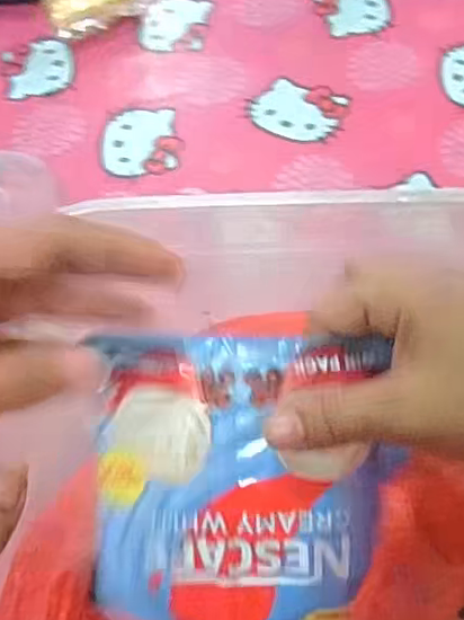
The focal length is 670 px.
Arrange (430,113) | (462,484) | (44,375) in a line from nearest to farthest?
(44,375) → (462,484) → (430,113)

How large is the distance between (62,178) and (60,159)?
0.075 ft

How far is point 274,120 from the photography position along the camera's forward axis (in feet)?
1.988

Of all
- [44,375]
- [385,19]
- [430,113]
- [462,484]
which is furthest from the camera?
[385,19]

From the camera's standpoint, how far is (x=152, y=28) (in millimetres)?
673

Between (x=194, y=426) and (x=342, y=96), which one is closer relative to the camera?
(x=194, y=426)

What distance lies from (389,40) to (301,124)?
0.444 feet

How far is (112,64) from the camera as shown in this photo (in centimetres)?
65.6

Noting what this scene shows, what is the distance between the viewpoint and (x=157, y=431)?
25.8cm

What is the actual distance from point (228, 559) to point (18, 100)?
53.4 cm

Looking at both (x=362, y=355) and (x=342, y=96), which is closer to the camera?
(x=362, y=355)

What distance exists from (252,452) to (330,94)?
0.446 metres

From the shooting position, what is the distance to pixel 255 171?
0.581 metres

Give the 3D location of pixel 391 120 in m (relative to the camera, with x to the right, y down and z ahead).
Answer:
(0.144, -0.171, 0.588)

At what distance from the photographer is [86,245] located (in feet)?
0.743

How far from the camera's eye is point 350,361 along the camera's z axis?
25.3 cm

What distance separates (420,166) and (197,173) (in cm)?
19.3

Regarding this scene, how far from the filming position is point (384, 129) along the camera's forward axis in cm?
58.5

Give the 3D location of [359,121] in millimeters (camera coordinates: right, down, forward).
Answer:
(116, -171, 593)

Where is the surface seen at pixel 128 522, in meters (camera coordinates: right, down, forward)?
(-0.041, 0.084, 0.269)

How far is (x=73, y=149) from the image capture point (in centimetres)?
61.2

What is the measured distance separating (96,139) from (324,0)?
277mm

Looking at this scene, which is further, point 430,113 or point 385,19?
point 385,19
